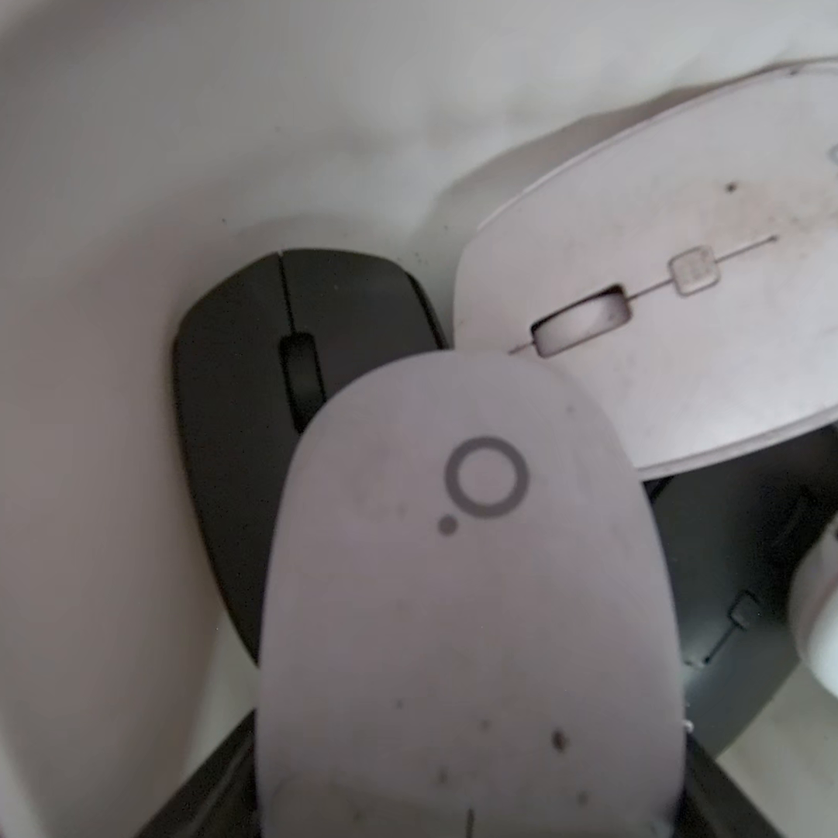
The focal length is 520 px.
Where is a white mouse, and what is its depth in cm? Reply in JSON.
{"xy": [748, 266], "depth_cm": 8.5}
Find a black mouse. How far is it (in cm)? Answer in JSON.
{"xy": [318, 315], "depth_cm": 9.7}
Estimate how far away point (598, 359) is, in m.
0.09
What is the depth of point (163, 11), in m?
0.05
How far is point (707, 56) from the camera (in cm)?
7.9
